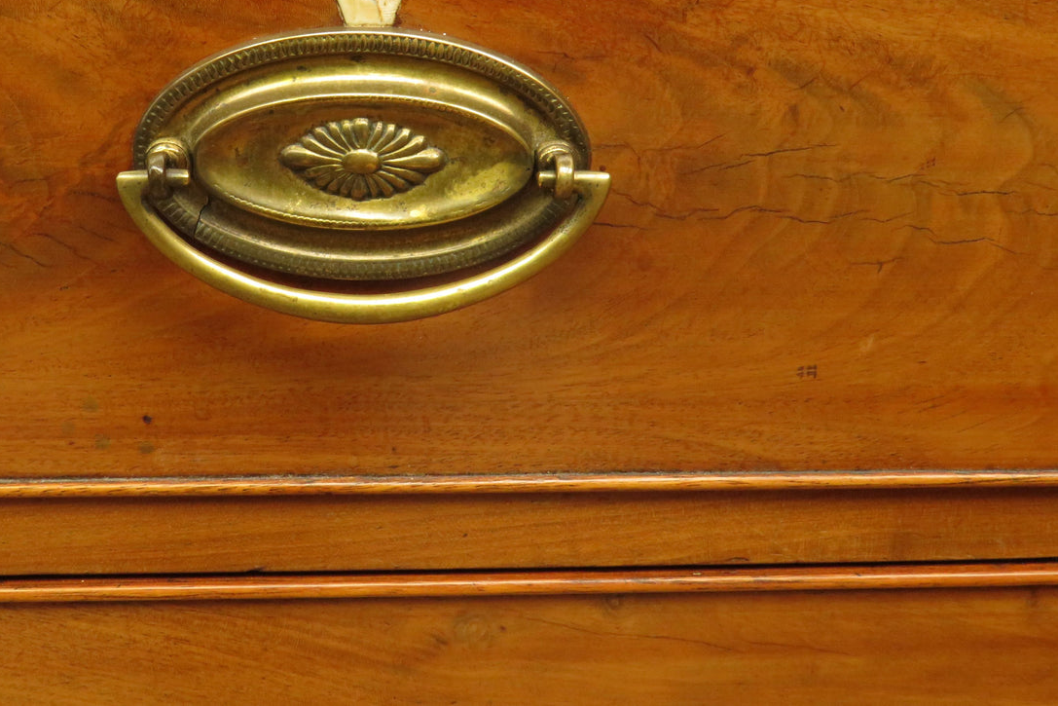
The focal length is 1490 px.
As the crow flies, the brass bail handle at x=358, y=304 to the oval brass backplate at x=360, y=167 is 0.027 m.
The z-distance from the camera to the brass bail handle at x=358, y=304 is 0.286 m.
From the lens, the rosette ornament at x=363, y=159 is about 0.279 m away.
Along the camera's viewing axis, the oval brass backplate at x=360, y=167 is 0.280 m out.
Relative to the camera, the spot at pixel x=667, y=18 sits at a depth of 0.288 m.
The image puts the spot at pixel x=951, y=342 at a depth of 0.304 m.
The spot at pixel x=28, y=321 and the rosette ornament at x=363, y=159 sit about 0.078 m from each other.
